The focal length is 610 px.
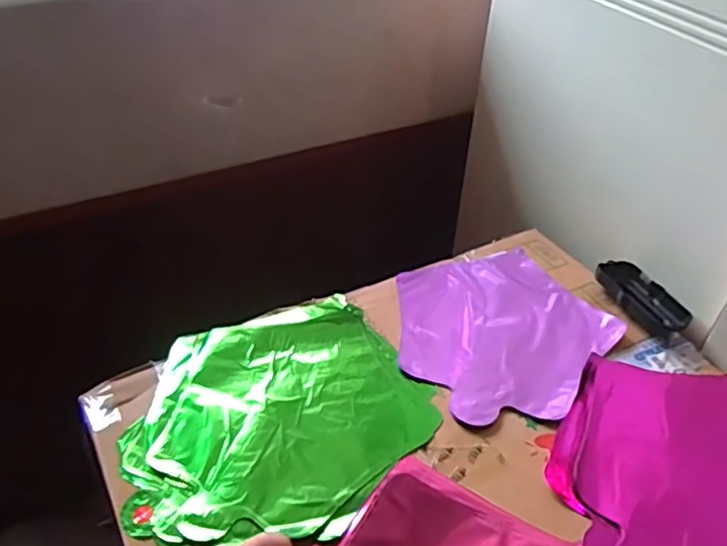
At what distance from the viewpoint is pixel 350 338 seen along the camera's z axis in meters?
0.642

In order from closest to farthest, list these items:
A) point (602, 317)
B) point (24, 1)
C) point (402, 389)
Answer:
point (402, 389), point (602, 317), point (24, 1)

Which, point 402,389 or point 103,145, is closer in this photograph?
point 402,389

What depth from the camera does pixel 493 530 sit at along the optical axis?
48.4cm

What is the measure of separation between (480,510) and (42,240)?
33.53 inches

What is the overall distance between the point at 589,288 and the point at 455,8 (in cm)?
55.2

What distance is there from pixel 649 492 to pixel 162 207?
88.1 centimetres

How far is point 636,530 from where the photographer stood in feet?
1.624

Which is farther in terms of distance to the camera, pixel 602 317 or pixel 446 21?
pixel 446 21

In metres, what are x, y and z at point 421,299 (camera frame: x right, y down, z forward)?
(0.066, 0.031, 0.705)

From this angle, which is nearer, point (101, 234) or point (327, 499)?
point (327, 499)

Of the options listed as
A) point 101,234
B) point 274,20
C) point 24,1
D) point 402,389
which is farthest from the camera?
point 101,234

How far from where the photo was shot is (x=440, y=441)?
21.82 inches

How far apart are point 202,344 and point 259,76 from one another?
682 millimetres

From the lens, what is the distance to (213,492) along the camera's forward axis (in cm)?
50.6

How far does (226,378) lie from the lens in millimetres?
601

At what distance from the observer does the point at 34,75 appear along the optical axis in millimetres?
915

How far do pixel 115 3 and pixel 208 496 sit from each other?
742mm

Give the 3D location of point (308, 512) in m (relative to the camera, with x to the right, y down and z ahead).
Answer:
(-0.045, 0.195, 0.494)

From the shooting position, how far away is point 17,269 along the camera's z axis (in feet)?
3.355

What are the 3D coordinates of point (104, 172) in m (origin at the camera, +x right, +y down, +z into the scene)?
(-0.484, -0.188, 1.139)

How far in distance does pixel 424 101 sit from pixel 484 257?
0.449 meters

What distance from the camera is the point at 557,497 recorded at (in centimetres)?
51.5
